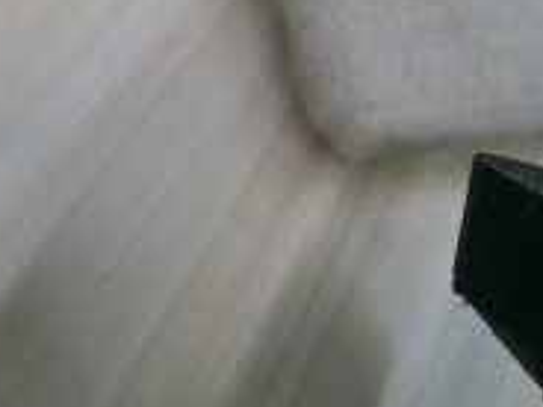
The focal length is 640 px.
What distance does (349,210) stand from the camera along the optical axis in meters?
0.13

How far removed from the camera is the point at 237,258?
125mm

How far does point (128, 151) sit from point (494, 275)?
0.230ft

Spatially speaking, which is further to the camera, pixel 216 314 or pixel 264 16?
pixel 264 16

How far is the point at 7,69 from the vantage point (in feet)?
0.42

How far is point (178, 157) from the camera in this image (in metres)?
0.13

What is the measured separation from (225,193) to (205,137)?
0.042ft

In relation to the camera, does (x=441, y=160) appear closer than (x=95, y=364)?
No

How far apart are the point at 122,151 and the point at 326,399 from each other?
2.36 inches

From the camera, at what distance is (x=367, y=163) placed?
0.14 metres

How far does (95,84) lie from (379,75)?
0.188 feet

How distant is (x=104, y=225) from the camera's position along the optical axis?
12.1 cm

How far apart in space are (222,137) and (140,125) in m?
0.02

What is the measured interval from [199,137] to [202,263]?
2.7 centimetres

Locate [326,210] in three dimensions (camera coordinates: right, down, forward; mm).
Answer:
(10, 1, 132)

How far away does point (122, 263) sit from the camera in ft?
0.39

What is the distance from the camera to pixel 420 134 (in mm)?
124

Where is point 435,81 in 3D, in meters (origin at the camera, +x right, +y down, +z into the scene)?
(0.030, -0.023, 0.126)

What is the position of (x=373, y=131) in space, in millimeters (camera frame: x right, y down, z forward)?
(18, -14, 122)

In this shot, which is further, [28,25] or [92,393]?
[28,25]

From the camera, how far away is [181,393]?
0.11m
